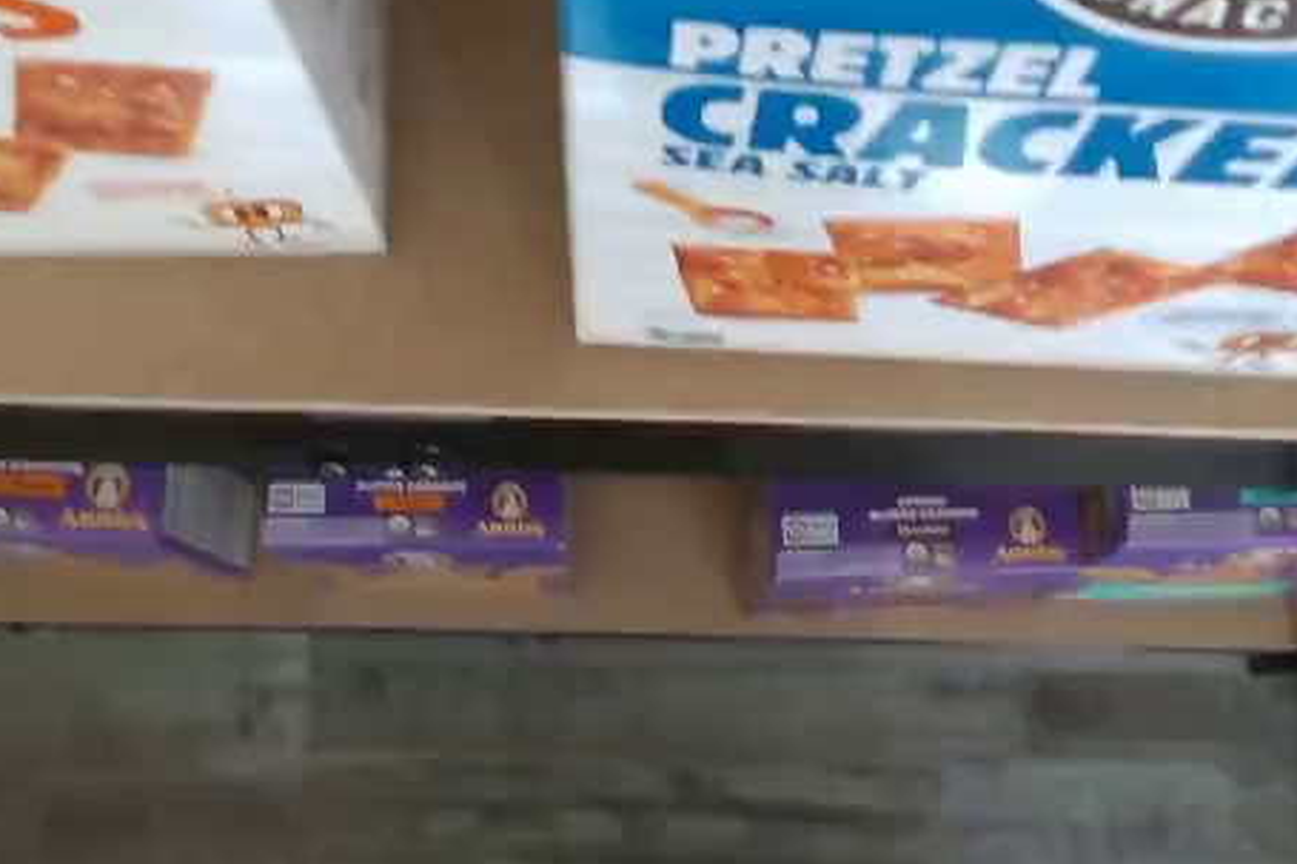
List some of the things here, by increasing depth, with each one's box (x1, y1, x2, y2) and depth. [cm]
- purple cracker box: [753, 479, 1095, 610], 75.8 cm
- purple cracker box: [262, 465, 567, 587], 77.6 cm

